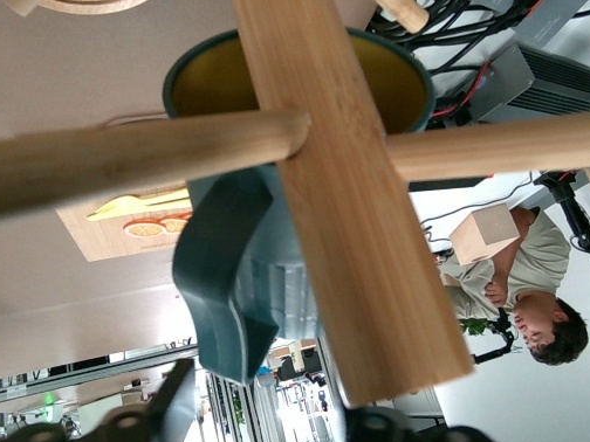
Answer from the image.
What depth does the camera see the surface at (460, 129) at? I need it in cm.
Looks like 10.9 cm.
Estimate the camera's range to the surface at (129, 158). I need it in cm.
Roughly 7.7 cm from the viewpoint.
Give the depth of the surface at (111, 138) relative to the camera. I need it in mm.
Roughly 76 mm.
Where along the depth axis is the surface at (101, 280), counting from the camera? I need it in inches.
Approximately 34.0 in.
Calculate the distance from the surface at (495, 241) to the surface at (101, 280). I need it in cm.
It's about 91.1 cm.
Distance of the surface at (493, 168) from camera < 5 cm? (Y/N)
N
